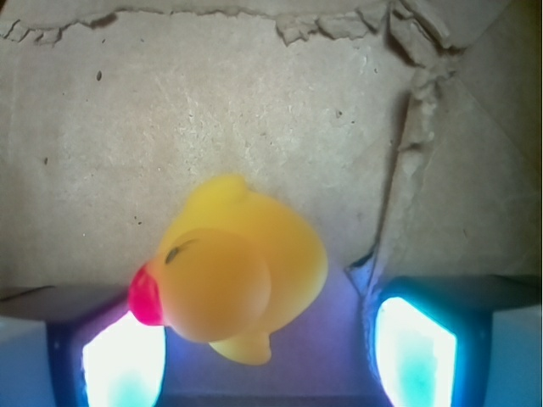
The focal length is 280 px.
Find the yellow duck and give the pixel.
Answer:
[233,275]

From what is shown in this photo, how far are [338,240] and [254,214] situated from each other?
20 mm

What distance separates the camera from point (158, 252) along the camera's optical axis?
0.064 meters

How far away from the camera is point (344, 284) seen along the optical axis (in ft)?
0.207

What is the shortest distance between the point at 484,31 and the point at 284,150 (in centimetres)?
5.6

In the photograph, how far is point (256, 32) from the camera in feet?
0.208

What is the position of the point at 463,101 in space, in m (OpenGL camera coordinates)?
(0.047, 0.024, -0.060)

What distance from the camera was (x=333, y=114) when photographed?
0.208ft

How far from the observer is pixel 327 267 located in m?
0.063

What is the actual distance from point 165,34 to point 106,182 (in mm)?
38

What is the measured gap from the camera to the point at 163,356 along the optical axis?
0.064 metres

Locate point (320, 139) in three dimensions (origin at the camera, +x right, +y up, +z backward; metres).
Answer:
(0.014, 0.016, -0.064)

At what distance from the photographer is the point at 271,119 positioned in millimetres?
64

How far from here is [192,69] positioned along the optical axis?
0.064 m

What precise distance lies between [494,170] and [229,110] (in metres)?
0.063
